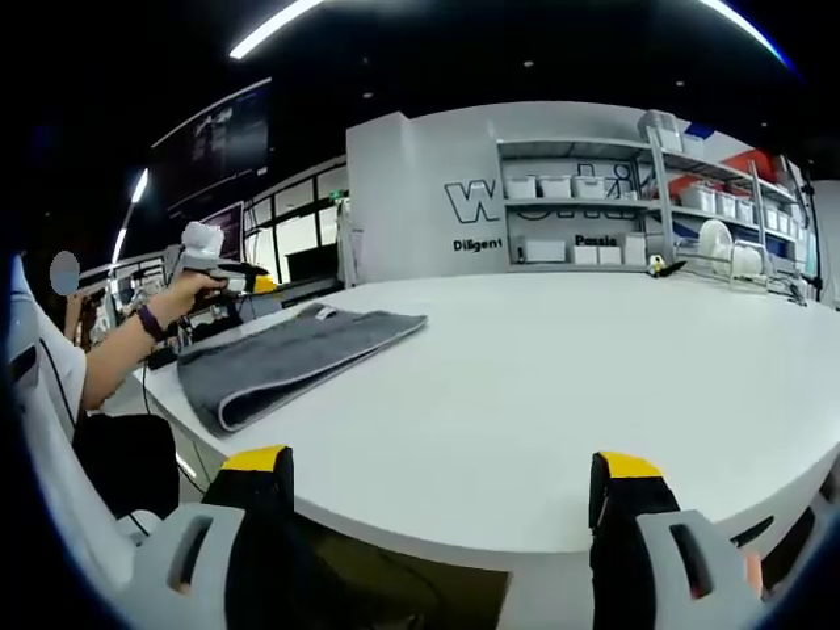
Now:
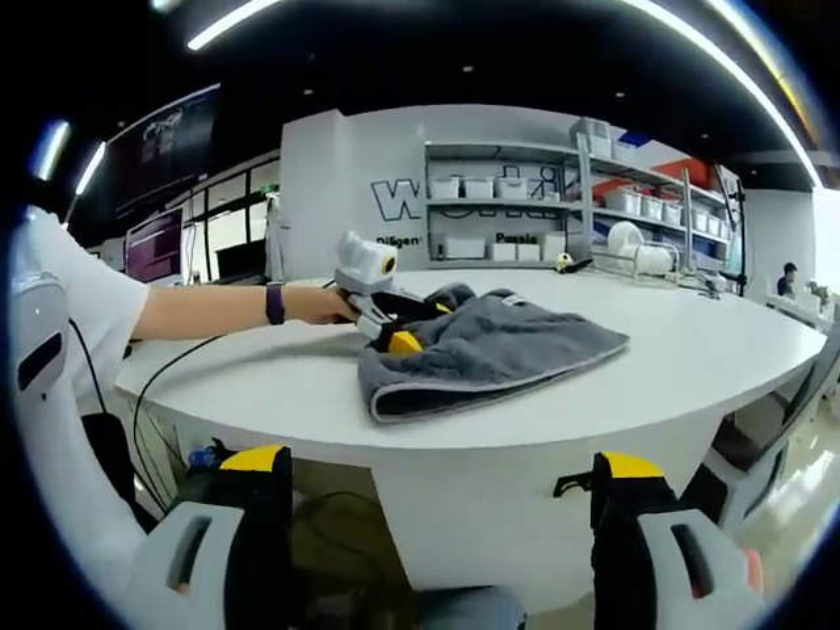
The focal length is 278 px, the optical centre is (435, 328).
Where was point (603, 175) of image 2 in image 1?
[675, 171]
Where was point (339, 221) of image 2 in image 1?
[413, 224]
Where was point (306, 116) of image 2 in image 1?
[369, 120]
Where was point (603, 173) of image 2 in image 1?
[675, 169]
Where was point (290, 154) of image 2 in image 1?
[357, 158]
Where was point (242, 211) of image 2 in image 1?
[311, 217]
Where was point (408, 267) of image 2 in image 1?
[487, 270]
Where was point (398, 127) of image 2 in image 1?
[466, 128]
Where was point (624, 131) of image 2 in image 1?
[688, 124]
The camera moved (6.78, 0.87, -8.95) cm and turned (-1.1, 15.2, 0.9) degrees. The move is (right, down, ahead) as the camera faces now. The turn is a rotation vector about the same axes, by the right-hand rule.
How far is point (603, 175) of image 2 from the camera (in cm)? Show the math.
In image 1: (675, 171)
Lens distortion: too large to triangulate
Depth ≈ 253.1 cm
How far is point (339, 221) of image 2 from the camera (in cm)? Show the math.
In image 1: (413, 224)
Lens distortion: too large to triangulate
Depth ≈ 270.3 cm
